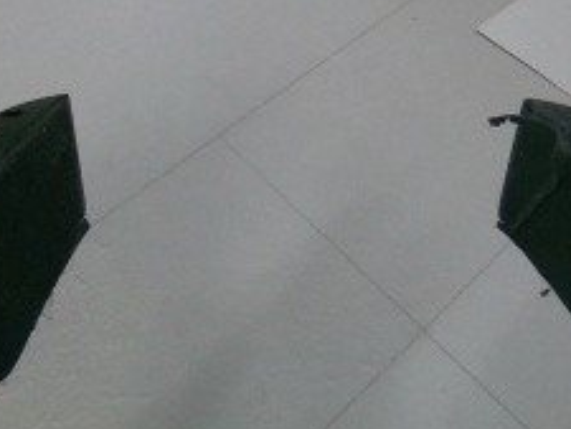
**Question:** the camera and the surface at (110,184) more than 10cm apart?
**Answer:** Yep

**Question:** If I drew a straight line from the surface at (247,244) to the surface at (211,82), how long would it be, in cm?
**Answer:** I get 6.8cm.

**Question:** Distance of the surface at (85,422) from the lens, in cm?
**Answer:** Somewhere near 14.6cm.

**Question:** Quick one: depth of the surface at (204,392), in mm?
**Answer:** Maybe 150mm.

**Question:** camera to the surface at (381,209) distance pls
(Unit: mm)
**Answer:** Looks like 177mm.

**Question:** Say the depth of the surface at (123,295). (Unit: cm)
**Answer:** Depth: 16.3cm.

